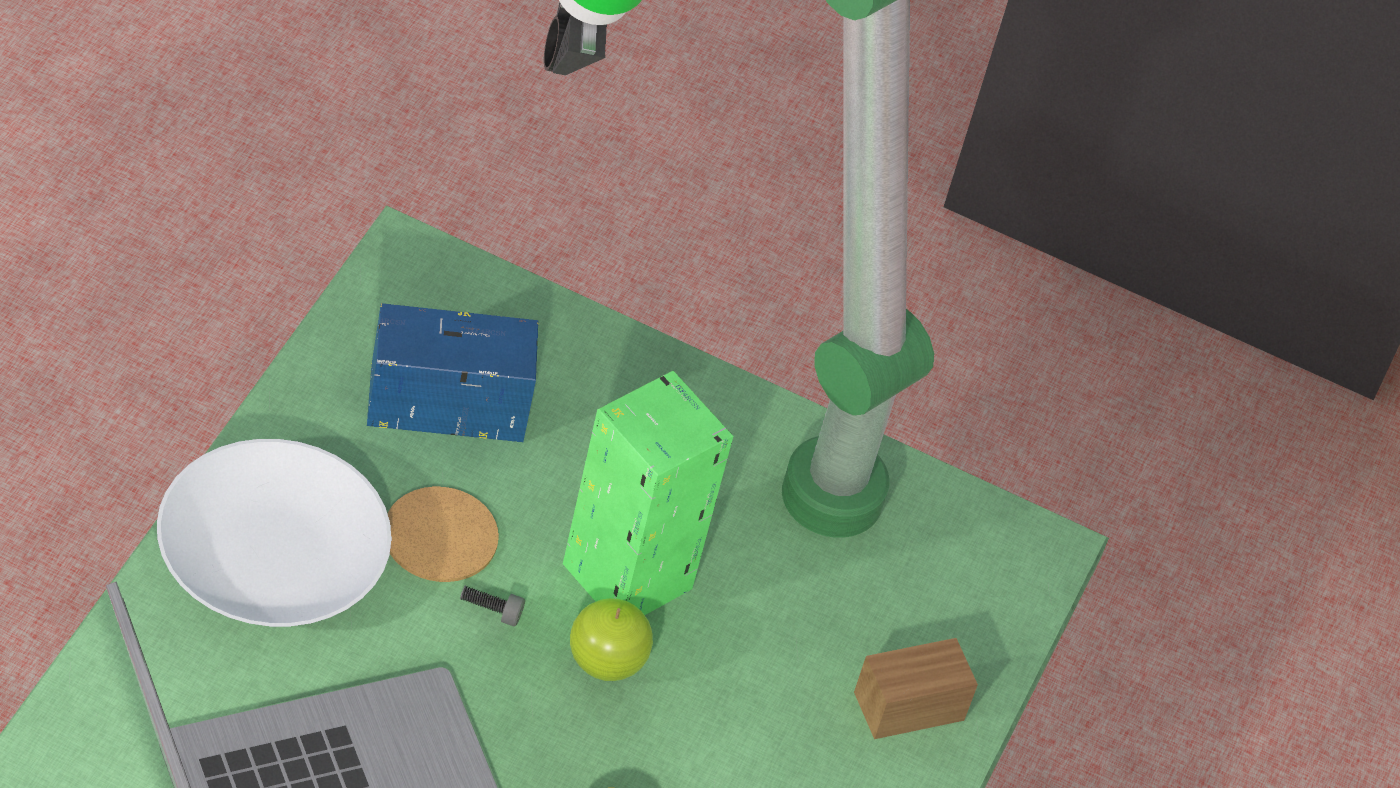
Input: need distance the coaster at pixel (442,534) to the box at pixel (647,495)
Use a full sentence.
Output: In the real scene, the coaster at pixel (442,534) and the box at pixel (647,495) are separated by 0.7ft, point to point.
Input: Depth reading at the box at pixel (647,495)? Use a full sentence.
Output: The box at pixel (647,495) sits 9.3ft from the camera.
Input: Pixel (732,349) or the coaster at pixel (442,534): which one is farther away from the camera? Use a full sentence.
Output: As for pixel (732,349) and the coaster at pixel (442,534), the farther away is pixel (732,349).
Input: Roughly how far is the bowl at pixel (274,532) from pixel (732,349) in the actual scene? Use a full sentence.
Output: The vector from the bowl at pixel (274,532) to pixel (732,349) has a length of 3.6ft.
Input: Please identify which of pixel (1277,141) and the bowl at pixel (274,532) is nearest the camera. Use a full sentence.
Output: From the camera's viewpoint, the closer of pixel (1277,141) and the bowl at pixel (274,532) is the bowl at pixel (274,532).
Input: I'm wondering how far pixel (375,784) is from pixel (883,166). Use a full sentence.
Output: The estimated distance from pixel (375,784) to pixel (883,166) is 1.9ft.
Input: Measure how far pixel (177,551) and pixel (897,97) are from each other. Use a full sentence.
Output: A straight line from pixel (177,551) to pixel (897,97) would be 2.1ft long.
